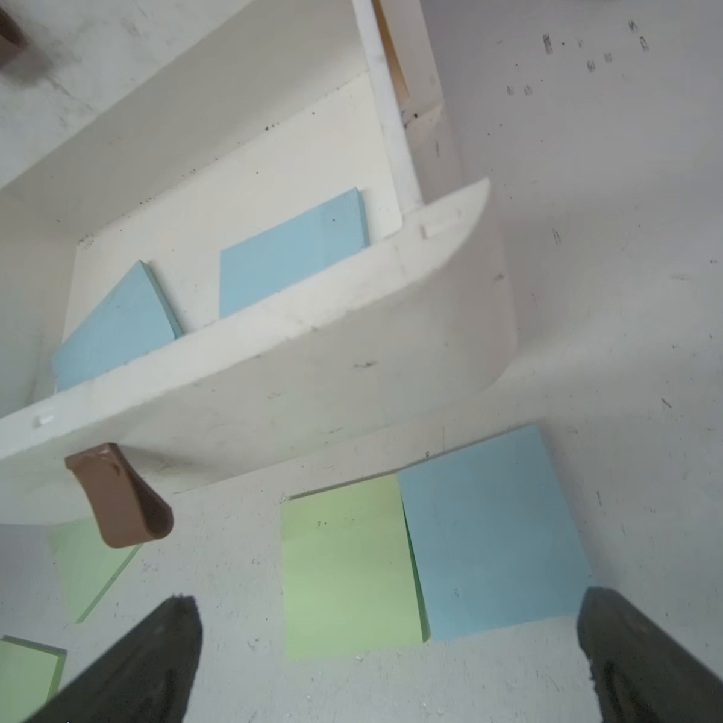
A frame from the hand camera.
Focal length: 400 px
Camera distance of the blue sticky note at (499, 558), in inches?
7.3in
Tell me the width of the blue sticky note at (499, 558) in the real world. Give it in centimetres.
7.4cm
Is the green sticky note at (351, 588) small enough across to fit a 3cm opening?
no
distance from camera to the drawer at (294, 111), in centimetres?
20.2cm
